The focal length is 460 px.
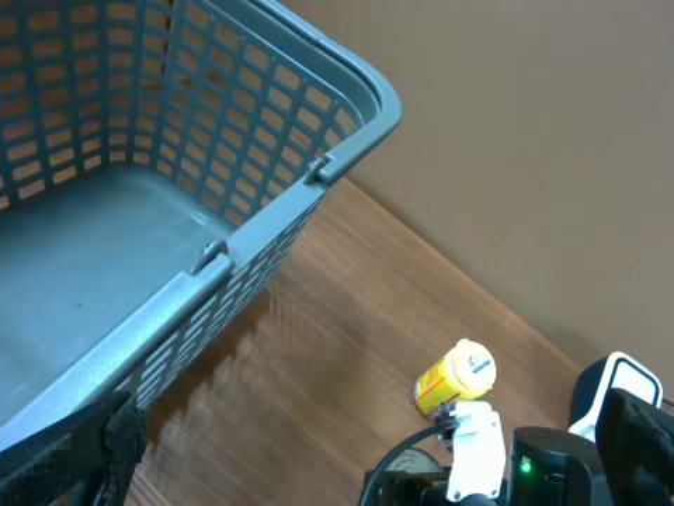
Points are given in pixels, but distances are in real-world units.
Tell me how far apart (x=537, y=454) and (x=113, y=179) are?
1.667 feet

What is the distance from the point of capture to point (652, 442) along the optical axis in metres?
0.073

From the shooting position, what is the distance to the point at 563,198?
23.58 inches

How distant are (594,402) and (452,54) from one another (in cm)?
48.9

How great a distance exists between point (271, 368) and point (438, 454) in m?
0.205

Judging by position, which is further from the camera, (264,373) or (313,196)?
(264,373)

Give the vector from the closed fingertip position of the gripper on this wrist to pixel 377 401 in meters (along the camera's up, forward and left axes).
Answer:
(-0.134, 0.418, -0.040)

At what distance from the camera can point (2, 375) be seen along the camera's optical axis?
383 millimetres

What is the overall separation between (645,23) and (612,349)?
0.448 m

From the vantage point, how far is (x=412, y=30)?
1.991 ft

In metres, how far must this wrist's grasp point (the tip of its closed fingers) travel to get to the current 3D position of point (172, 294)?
0.120

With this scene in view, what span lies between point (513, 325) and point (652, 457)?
0.650 m

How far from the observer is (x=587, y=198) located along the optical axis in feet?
1.908

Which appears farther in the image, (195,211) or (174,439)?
(195,211)

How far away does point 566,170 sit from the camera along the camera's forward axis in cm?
58.0

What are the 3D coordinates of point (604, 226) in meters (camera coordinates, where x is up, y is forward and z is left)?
(0.035, 0.585, -0.361)

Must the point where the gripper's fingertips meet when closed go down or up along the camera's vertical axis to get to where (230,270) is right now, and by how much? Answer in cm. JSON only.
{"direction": "up", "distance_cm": 2.6}

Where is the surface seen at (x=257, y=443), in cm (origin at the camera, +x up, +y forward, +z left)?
(-18.1, 43.8, 7.5)

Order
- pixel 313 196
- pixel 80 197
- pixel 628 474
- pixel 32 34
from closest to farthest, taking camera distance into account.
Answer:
pixel 628 474
pixel 313 196
pixel 32 34
pixel 80 197

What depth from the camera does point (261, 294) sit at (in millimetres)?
549

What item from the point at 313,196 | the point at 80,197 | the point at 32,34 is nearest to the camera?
the point at 313,196

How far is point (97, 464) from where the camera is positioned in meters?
0.085

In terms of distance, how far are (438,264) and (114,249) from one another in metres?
0.449

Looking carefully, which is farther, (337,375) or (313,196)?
(337,375)

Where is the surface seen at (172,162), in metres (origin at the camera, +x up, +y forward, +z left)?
(0.106, 0.545, 0.191)

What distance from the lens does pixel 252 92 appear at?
449 millimetres

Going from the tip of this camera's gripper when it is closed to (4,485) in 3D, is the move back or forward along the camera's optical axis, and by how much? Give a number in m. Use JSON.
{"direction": "back", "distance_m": 0.030}
